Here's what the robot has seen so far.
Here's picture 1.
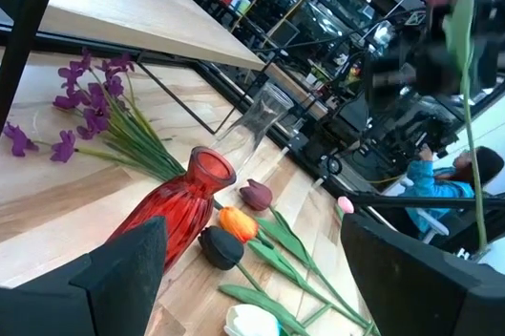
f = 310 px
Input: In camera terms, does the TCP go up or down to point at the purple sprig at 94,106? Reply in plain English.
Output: Up.
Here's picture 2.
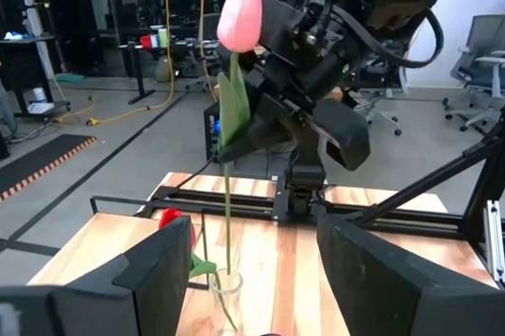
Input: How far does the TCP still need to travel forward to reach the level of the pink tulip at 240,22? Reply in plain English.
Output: 15.0 centimetres or so.
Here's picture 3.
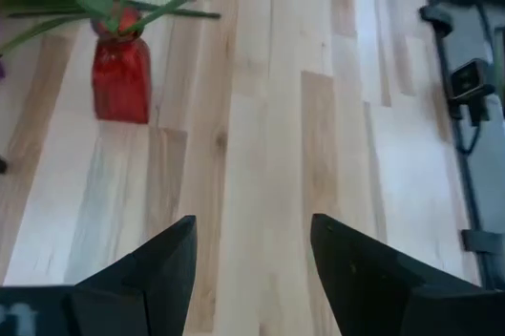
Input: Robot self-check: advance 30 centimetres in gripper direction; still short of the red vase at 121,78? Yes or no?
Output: no
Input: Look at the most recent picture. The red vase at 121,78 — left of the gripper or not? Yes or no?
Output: yes
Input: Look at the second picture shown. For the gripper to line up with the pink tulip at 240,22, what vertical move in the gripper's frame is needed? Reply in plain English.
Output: It's 8.3 centimetres up.
